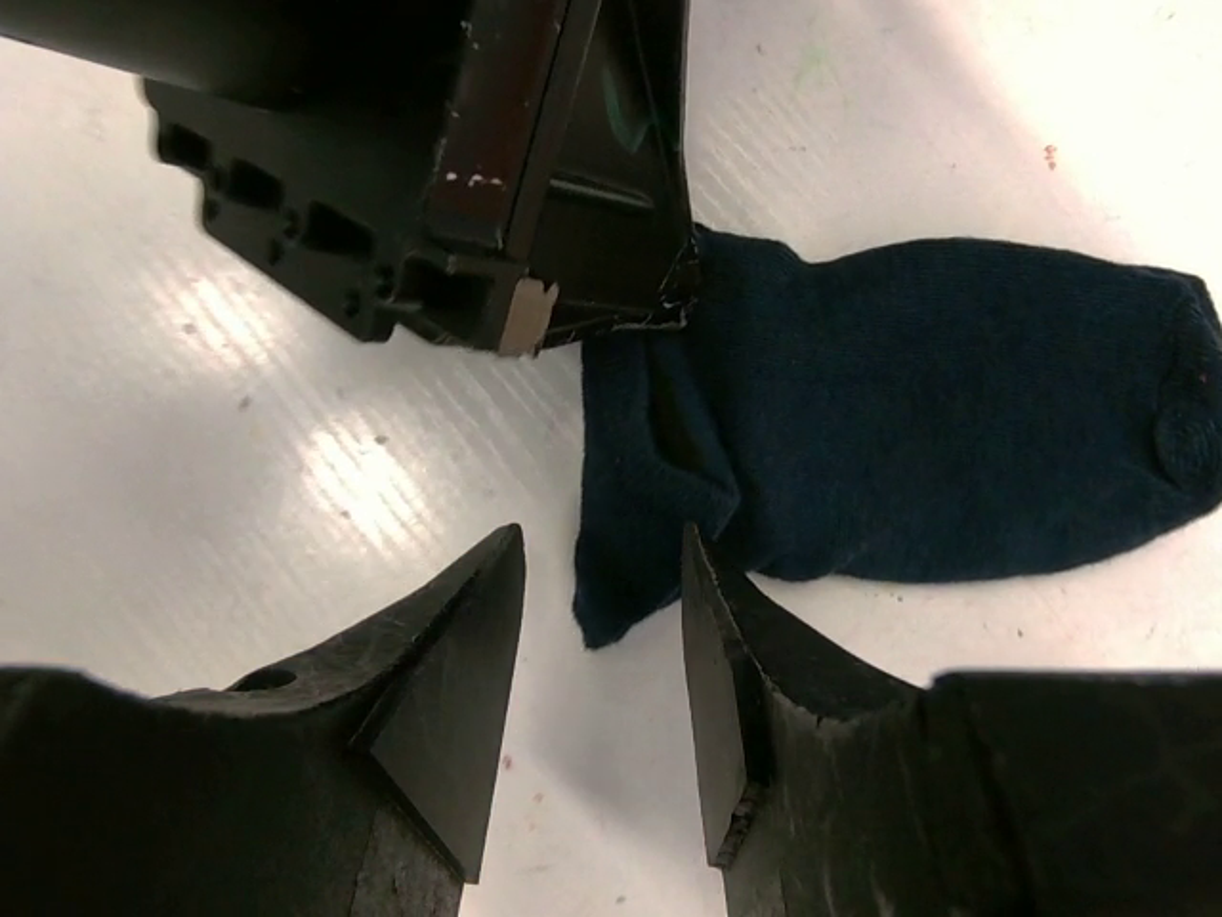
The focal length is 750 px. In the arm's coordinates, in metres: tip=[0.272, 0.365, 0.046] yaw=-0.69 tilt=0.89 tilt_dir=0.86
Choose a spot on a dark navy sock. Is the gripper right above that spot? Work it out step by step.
Dark navy sock: at (940, 409)
Where the gripper would land: (601, 540)
Error right in the picture ≈ 0.079 m
Error up in the picture ≈ 0.029 m
Picture right, in the arm's axes = (cos(yaw), sin(yaw)) = (cos(-0.69), sin(-0.69)) = (0.771, -0.637)
Picture up, in the arm's axes = (-sin(yaw), cos(yaw)) = (0.637, 0.771)
Move = error right * picture right + error up * picture up = 0.079 * (0.771, -0.637) + 0.029 * (0.637, 0.771) = (0.079, -0.028) m
Target = tip + move = (0.272, 0.365) + (0.079, -0.028) = (0.351, 0.337) m
Distance to move = sqrt(0.079^2 + (-0.028)^2) = 0.084 m
Lined up (within 0.02 m)? 0.084 >= 0.02, so no
